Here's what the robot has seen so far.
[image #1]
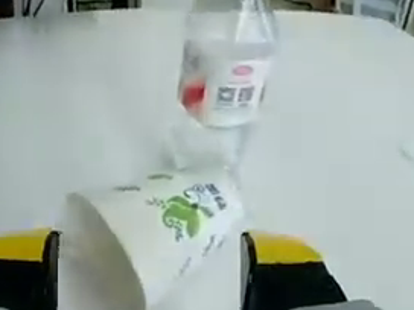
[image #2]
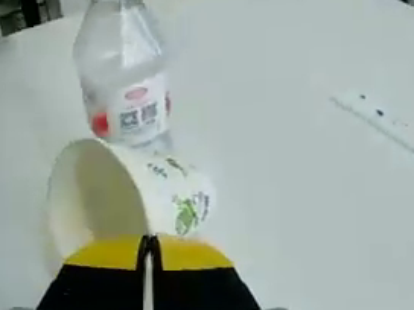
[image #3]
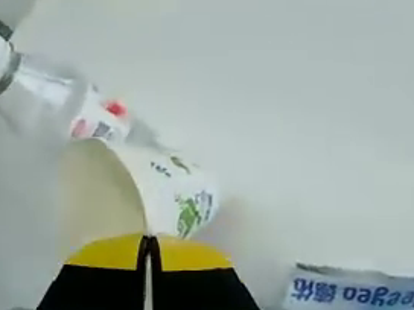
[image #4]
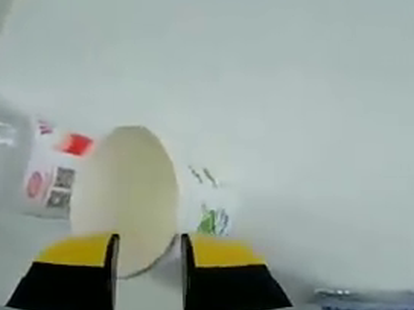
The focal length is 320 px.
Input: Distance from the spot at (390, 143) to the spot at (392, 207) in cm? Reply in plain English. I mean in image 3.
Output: distance from the spot at (392, 207) to the spot at (390, 143) is roughly 4.5 cm
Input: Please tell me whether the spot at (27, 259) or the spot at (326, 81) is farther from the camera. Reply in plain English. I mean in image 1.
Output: Seen from the camera, of the spot at (27, 259) and the spot at (326, 81) the further one is the spot at (326, 81).
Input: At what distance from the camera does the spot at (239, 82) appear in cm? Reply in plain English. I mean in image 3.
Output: The camera's distance to the spot at (239, 82) comes out to 27.2 cm.
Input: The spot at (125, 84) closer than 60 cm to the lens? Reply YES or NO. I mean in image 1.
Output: YES
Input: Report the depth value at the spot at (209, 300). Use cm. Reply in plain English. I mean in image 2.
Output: The camera sees the spot at (209, 300) at a depth of 7.7 cm.
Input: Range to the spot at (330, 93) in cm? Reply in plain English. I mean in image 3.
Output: The picture puts the spot at (330, 93) at a depth of 23.7 cm.
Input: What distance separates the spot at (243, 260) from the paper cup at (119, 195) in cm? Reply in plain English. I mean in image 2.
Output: The distance separating the spot at (243, 260) and the paper cup at (119, 195) is roughly 11.3 cm.
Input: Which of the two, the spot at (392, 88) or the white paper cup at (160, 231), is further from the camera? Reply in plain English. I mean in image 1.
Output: Of the spot at (392, 88) and the white paper cup at (160, 231), the camera is farther from the spot at (392, 88).
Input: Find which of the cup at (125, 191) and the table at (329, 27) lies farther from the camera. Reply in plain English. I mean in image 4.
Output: For the cup at (125, 191) versus the table at (329, 27), the deeper object is the table.
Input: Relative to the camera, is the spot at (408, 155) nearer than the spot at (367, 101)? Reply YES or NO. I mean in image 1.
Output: YES
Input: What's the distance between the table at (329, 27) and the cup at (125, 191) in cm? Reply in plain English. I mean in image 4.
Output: The Euclidean distance from the table at (329, 27) to the cup at (125, 191) measures 16.6 cm.
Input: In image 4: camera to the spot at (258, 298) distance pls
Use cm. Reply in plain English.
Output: By my estimate, the spot at (258, 298) is 8.2 cm from the camera.
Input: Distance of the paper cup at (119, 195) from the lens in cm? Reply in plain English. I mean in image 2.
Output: From where the picture was taken, the paper cup at (119, 195) is about 15.4 cm away.
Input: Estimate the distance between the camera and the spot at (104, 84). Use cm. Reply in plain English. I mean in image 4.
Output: By my estimate, the spot at (104, 84) is 28.6 cm from the camera.
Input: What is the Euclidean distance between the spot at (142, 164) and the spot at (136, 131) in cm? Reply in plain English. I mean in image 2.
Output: The vector from the spot at (142, 164) to the spot at (136, 131) has a length of 6.0 cm.
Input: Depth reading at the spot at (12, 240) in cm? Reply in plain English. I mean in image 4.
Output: Seen from the camera, the spot at (12, 240) lies at a depth of 30.8 cm.
